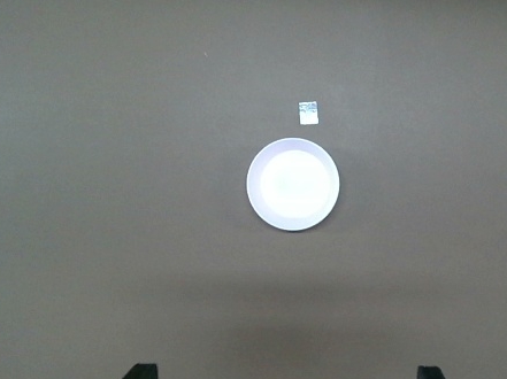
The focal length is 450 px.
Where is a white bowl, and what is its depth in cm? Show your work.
Pixel: (292, 173)
Edges: (293, 138), (293, 230)
Size in the image = 230 - 138 = 92 px
Actual size ≈ 12.4 cm
Distance = focal length * actual size / size in the image = 450 * 12.4 / 92 = 60.7 cm
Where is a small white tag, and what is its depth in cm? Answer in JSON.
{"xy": [307, 109], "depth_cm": 61.2}
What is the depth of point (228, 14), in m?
0.603
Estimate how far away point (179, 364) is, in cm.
63.1
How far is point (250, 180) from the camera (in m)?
0.599
